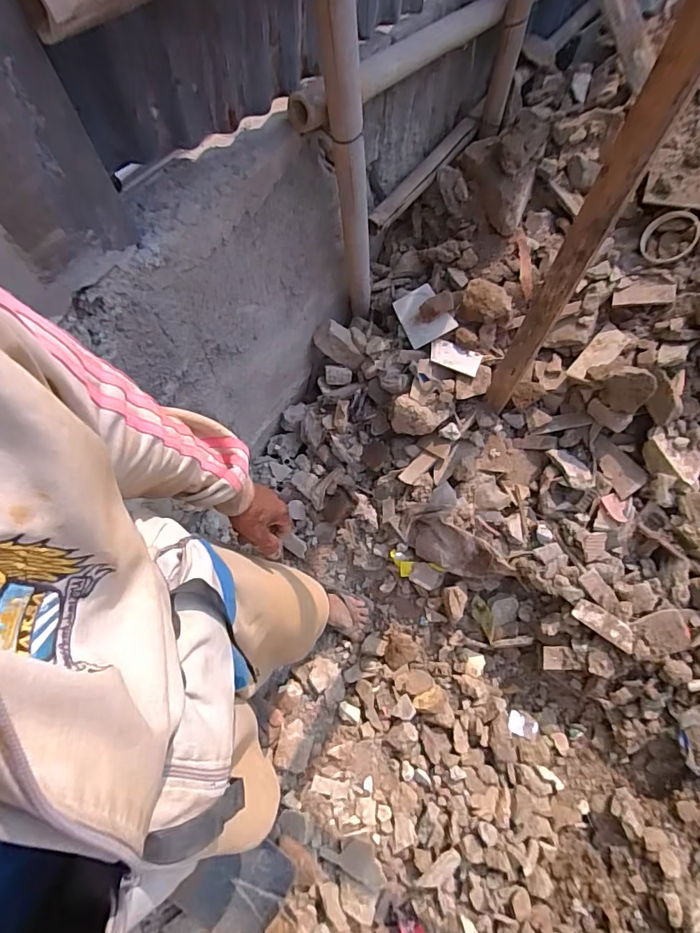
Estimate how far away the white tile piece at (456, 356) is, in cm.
121.8
